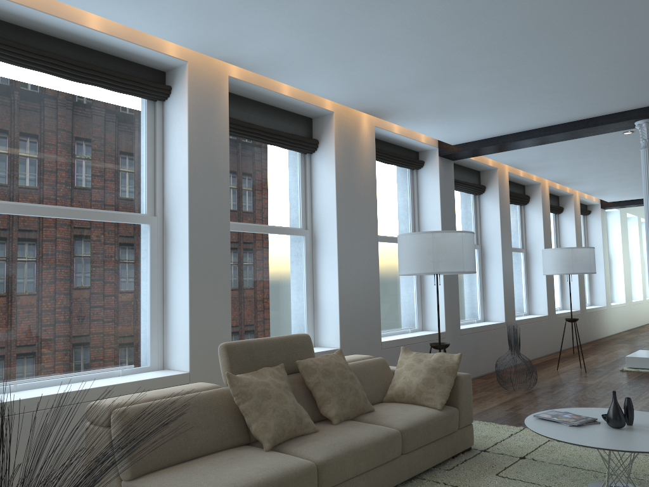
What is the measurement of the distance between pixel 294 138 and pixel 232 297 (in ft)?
5.44

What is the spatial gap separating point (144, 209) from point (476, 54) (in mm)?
2794

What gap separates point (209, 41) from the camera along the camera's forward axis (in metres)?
3.92

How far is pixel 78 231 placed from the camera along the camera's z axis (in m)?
3.88

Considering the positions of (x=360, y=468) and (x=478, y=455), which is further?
(x=478, y=455)

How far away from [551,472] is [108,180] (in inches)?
145

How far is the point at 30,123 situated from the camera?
3715 mm

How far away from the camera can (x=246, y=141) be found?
5.17 m

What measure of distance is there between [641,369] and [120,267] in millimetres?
7134

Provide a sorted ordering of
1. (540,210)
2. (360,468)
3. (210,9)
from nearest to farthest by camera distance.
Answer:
(360,468) < (210,9) < (540,210)

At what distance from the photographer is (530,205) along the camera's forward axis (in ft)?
33.0

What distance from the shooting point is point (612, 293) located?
46.7 feet

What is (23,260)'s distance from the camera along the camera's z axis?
359 cm

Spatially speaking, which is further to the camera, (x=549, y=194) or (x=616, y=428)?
(x=549, y=194)

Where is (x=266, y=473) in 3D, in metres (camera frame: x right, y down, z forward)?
(-0.28, 1.11, 2.72)

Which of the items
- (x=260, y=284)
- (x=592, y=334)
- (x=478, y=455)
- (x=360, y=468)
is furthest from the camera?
(x=592, y=334)

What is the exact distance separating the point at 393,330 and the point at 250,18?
412 centimetres

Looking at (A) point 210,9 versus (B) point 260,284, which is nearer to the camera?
(A) point 210,9

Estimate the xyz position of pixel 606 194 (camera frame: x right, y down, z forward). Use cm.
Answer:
(575, -100, 1144)

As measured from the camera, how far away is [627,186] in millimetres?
10482

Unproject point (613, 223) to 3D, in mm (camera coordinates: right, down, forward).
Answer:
(7348, -507, 14274)

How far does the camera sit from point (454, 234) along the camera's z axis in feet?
15.8

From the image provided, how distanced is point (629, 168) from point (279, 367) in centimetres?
756
